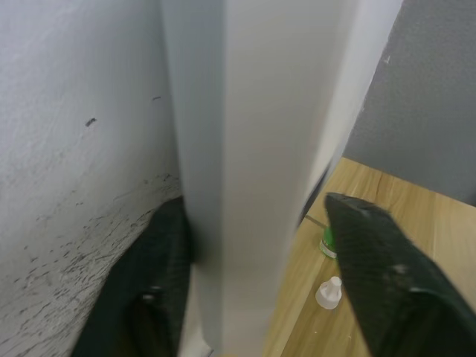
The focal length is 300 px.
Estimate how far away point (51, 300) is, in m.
0.084
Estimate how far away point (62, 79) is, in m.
0.062
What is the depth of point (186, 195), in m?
0.074
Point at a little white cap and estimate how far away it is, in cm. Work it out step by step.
Pixel: (329, 294)
Opposite edges: (320, 286), (340, 298)
Apparent span = √((340 − 320)² + (298 − 286)²) = 23 px
Real span ≈ 2.7 cm
Depth = focal length × real span / apparent span = 300 × 2.7 / 23 = 35.2 cm
